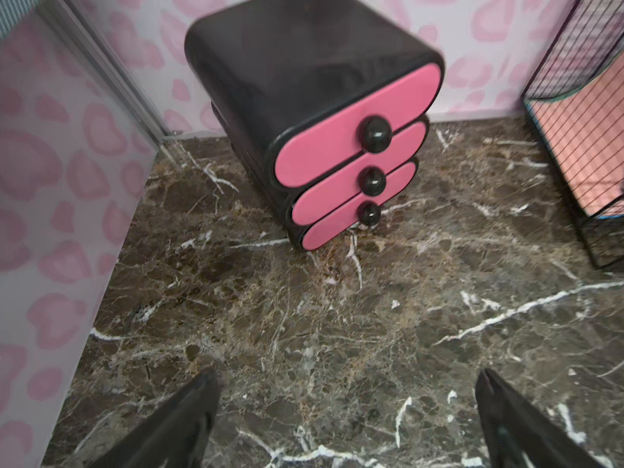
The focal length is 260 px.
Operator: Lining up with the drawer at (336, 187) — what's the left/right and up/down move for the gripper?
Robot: left 0.009 m; up 0.007 m
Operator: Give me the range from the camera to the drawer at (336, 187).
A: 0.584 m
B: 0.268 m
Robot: B
